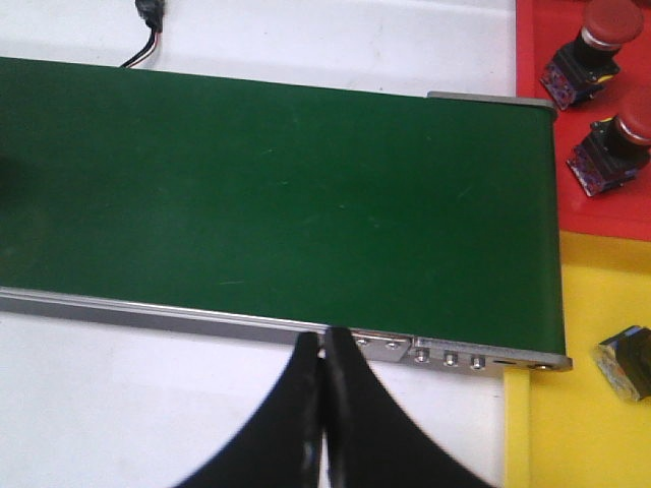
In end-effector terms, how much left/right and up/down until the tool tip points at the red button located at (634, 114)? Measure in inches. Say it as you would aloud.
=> seven inches right, one inch up
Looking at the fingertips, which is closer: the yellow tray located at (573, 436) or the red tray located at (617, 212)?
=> the yellow tray
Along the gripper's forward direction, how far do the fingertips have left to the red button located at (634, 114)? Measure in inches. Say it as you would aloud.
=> eight inches
